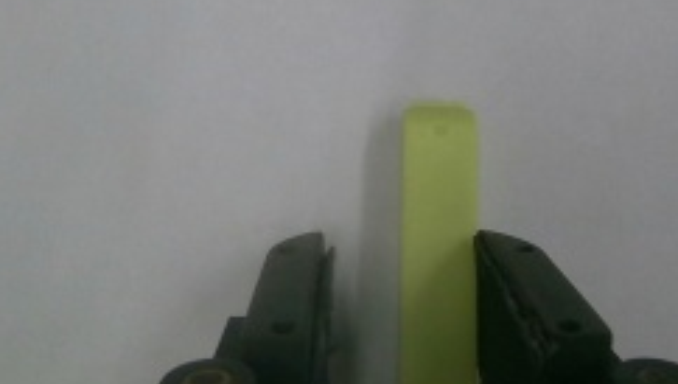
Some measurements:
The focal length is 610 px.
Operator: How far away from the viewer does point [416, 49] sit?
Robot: 122 millimeters
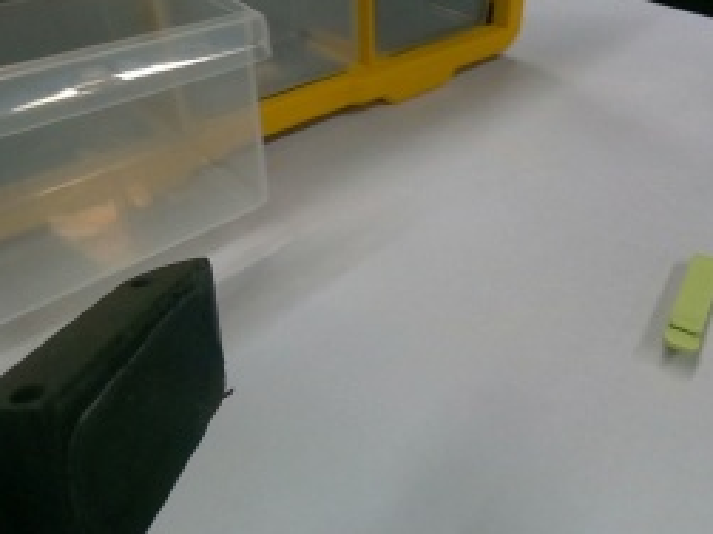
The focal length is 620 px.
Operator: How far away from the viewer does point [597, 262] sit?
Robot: 261 millimeters
